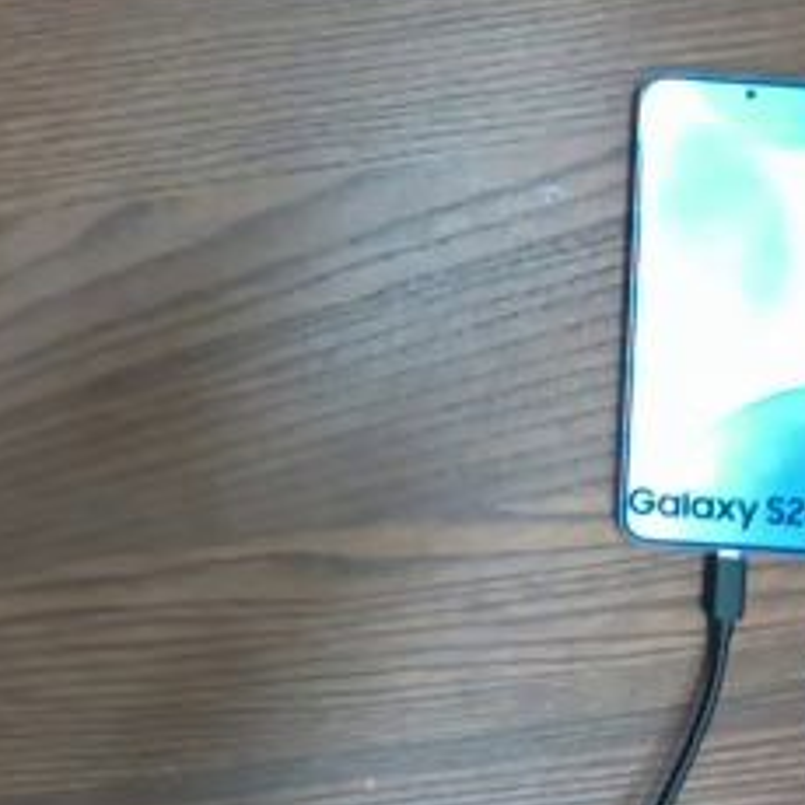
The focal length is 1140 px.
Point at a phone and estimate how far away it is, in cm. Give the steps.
Location: (750, 141)
Edges: (733, 546), (750, 77)
Size in pixels = √((750 - 733)² + (546 - 77)²) = 469 px
Actual size ≈ 15.8 cm
Distance = focal length · actual size / size in pixels = 1140 · 15.8 / 469 = 38.4 cm
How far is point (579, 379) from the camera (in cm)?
38.8
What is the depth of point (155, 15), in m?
0.40
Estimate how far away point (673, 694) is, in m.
0.38
